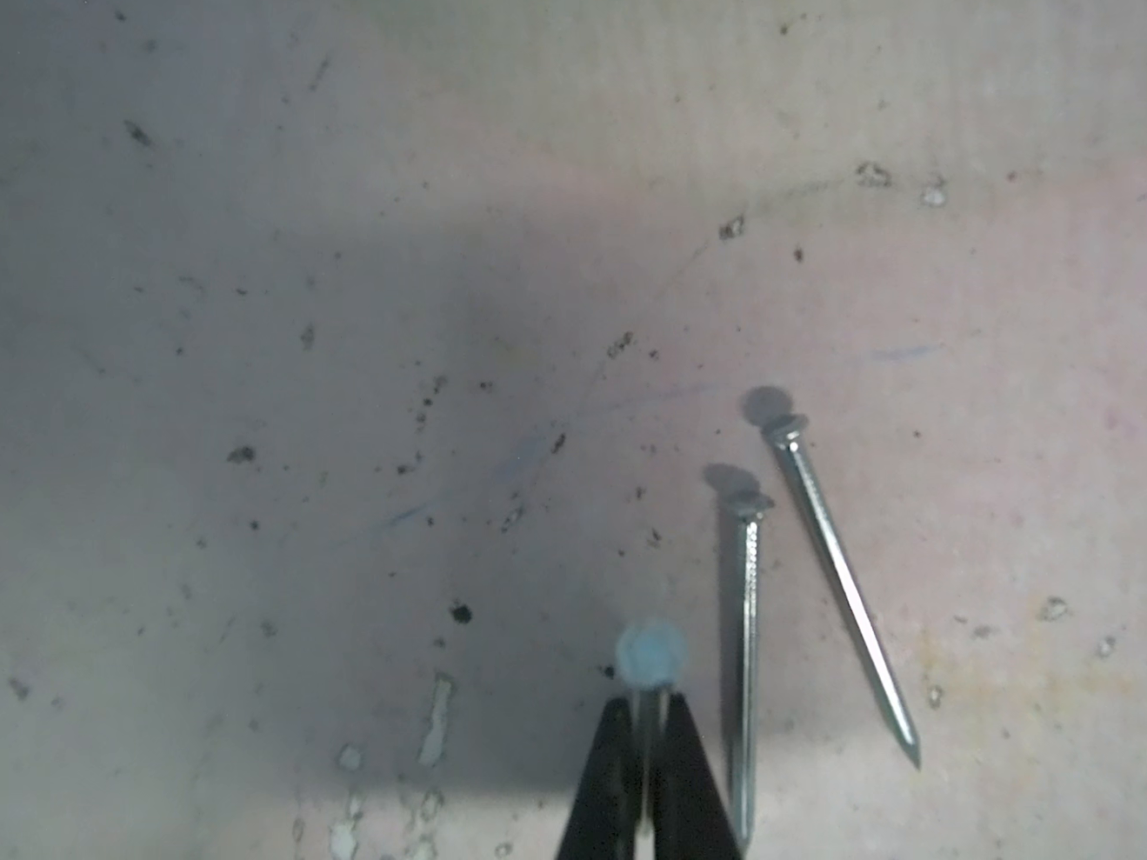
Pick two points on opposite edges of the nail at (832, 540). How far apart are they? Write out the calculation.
Physical size ≈ 5.6 cm
Edges: (780, 418), (919, 744)
Size in pixels = sqrt((919 - 780)^2 + (744 - 418)^2) = 354 px
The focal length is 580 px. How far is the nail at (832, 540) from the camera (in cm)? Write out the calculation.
Depth = focal length * physical size / size in pixels = 580 * 5.6 / 354 = 9.2 cm
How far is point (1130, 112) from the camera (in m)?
0.08
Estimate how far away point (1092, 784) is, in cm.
9.7
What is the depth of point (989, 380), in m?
0.09
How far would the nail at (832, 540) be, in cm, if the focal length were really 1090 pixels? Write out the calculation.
Depth = focal length * physical size / size in pixels = 1090 * 5.6 / 354 = 17.2 cm
